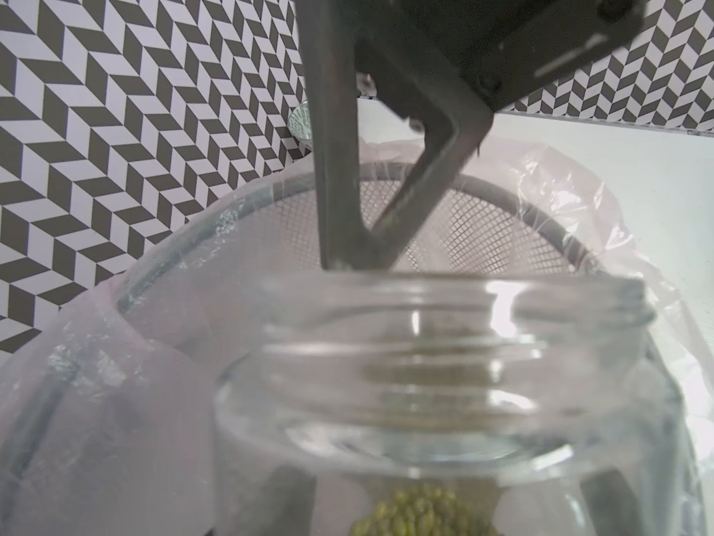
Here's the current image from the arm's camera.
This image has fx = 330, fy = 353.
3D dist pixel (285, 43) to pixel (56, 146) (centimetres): 33.7
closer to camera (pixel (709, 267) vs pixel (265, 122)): pixel (709, 267)
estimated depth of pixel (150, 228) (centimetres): 45.2
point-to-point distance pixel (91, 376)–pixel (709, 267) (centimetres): 55.8
